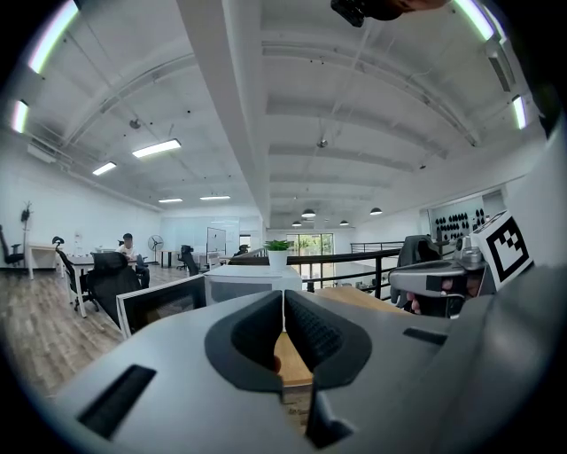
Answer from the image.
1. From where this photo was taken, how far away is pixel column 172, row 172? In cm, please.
406.5 centimetres
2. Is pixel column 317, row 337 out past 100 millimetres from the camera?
no
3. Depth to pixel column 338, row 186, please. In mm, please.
5859 millimetres
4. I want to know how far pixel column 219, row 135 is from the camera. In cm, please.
286.5 centimetres
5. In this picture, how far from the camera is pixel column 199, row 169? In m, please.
4.284 metres
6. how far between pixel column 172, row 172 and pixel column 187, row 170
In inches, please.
27.1 inches
